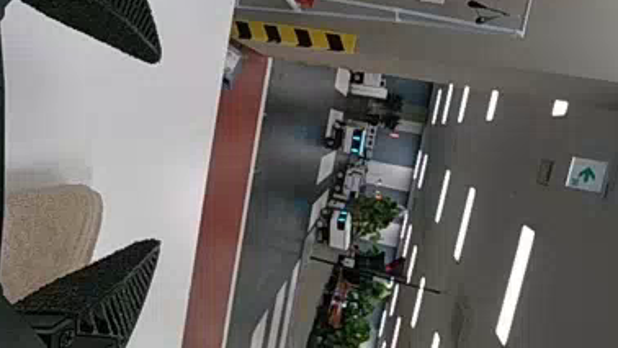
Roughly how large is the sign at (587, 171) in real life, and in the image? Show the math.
True size ≈ 23.7 cm
Opposite edges: (584, 190), (590, 158)
Size in pixels = √((590 − 584)² + (190 − 158)²) = 33 px
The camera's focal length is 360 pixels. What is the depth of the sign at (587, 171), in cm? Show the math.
Depth = focal length × true size / size in pixels = 360 × 23.7 / 33 = 258.5 cm
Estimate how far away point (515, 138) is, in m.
4.57
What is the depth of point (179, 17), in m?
0.40
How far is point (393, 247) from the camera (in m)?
11.66
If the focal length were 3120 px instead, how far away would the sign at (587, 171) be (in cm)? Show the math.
Depth = focal length × true size / size in pixels = 3120 × 23.7 / 33 = 2240.7 cm
